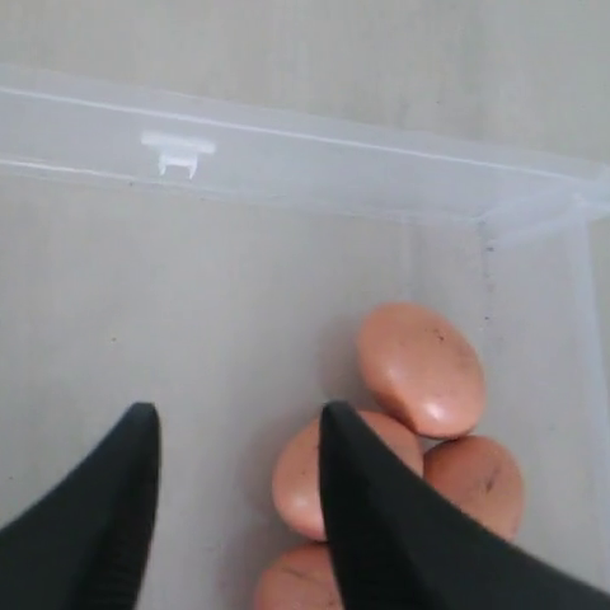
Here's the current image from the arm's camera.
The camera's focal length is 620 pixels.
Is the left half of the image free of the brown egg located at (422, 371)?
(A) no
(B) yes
(B) yes
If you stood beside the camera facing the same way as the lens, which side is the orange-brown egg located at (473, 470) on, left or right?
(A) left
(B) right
(B) right
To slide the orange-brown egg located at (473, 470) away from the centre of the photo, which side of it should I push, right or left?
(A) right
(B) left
(B) left
